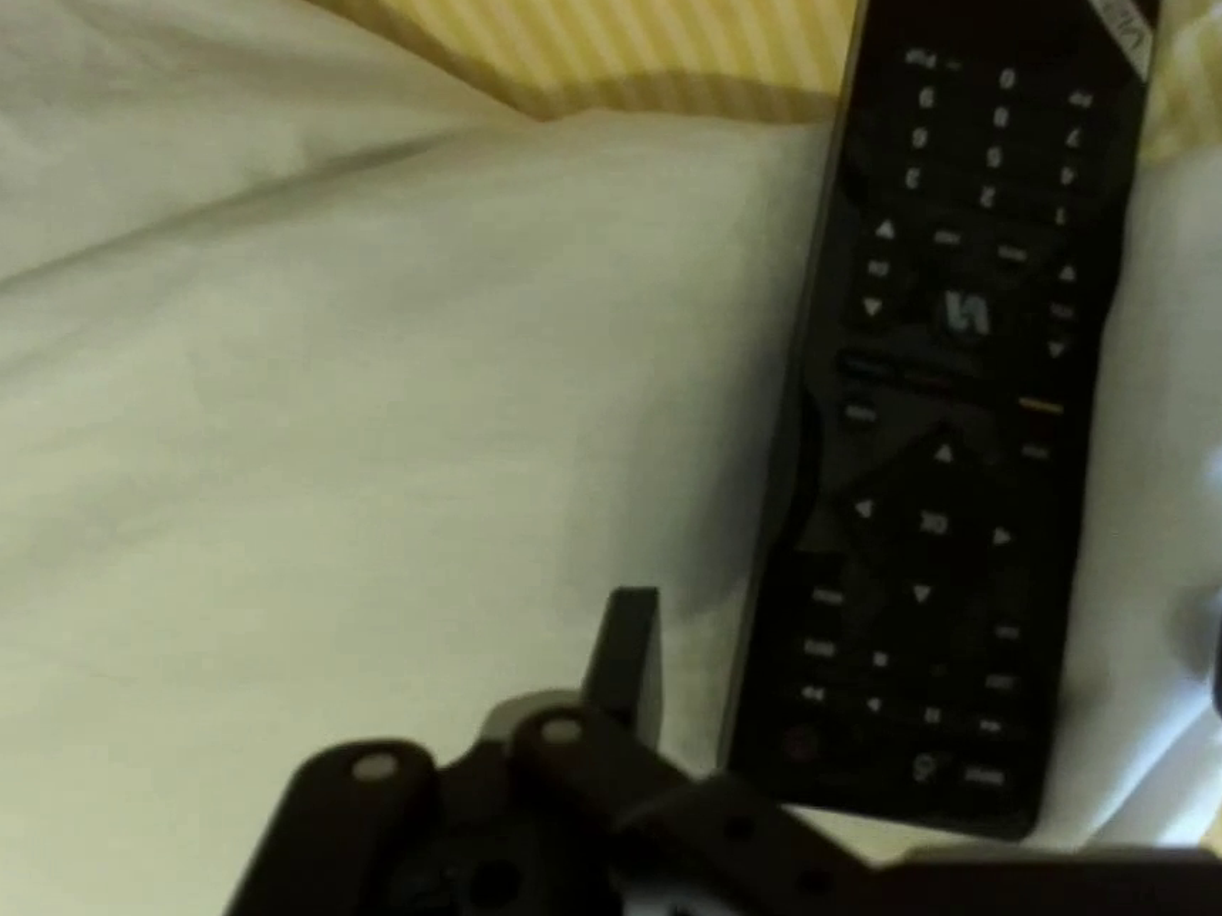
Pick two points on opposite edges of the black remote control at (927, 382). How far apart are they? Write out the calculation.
Actual size ~ 5.2 cm
Edges: (788, 360), (1093, 410)
Size in the image = sqrt((1093 - 788)**2 + (410 - 360)**2) = 309 px
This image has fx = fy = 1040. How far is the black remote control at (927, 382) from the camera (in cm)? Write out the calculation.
Distance from the camera = focal length * actual size / size in the image = 1040 * 5.2 / 309 = 17.5 cm
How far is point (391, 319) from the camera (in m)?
0.166
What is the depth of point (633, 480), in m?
0.170
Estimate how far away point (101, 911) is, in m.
0.175
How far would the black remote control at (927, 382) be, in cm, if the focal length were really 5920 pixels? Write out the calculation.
Distance from the camera = focal length * actual size / size in the image = 5920 * 5.2 / 309 = 99.6 cm
